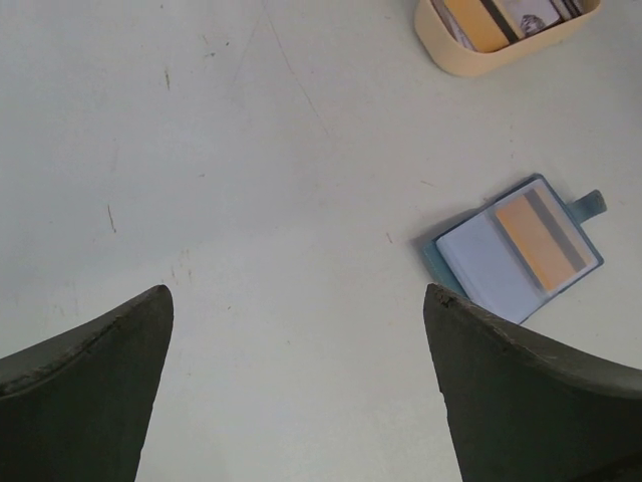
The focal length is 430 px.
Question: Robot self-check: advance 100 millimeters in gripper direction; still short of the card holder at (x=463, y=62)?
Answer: yes

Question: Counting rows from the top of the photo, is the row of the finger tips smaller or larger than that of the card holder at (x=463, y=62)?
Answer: larger

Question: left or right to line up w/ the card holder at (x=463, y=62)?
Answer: right

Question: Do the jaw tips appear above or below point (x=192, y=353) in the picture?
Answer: above

